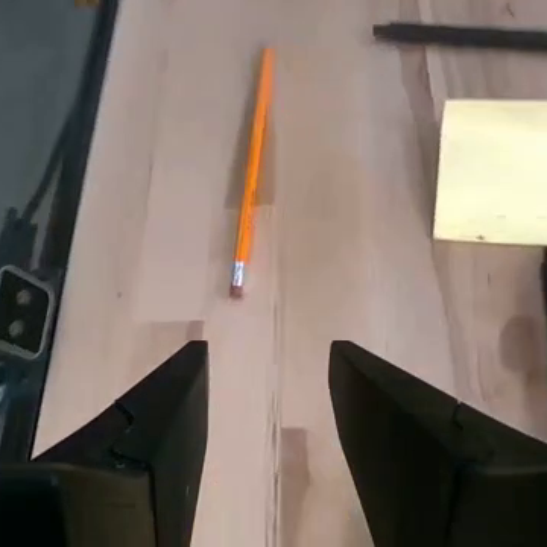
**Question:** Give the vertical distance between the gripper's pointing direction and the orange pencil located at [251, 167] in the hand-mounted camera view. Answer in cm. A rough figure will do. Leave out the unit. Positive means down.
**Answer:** -1

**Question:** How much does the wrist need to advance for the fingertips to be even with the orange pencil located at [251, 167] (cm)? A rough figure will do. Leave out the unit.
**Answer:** 20

